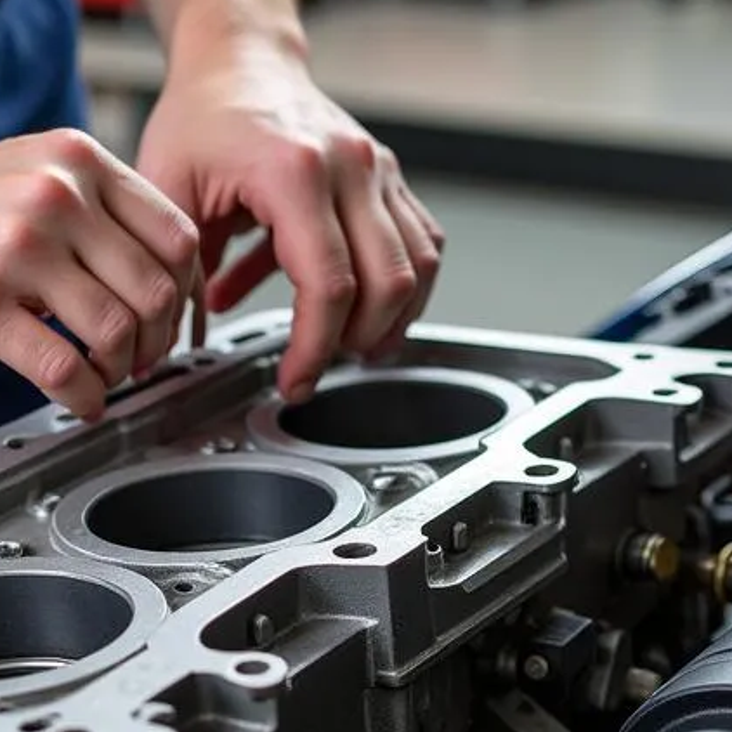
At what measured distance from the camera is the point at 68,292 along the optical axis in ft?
3.13

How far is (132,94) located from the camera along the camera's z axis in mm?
5269

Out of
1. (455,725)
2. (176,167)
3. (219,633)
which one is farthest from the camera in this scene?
(176,167)

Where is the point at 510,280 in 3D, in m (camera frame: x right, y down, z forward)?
(0.29, -0.17, 4.37)

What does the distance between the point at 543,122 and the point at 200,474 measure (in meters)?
3.85

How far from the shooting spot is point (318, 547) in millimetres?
853

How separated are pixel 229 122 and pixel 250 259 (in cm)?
10

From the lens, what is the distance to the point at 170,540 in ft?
3.29

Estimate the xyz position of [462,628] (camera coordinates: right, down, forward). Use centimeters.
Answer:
(4, 11, 87)

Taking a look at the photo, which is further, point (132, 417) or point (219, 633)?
point (132, 417)

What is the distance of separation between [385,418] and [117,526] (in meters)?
0.19

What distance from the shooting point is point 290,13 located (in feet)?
4.48

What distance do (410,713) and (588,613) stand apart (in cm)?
17

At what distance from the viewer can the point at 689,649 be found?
1.09 m

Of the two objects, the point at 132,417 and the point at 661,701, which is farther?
the point at 132,417

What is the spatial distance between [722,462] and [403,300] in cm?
18

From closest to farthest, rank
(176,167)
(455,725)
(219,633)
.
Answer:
1. (219,633)
2. (455,725)
3. (176,167)

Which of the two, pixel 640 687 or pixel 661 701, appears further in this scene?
pixel 640 687

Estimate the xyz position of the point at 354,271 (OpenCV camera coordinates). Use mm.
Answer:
(-6, -47, 1086)

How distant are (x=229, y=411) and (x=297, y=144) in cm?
14

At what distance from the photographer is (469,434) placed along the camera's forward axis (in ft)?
3.57

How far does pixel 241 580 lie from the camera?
82 cm

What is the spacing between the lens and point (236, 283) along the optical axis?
123 centimetres
